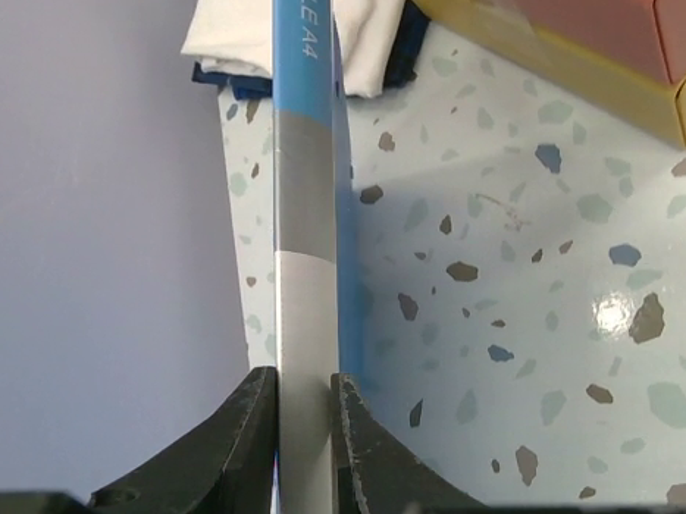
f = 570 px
lens-to-pixel (682, 102) distance (inches) ... 9.9
lens-to-pixel (3, 171) distance (inches) ... 14.4
lens-to-pixel (257, 69) distance (inches) ... 18.1
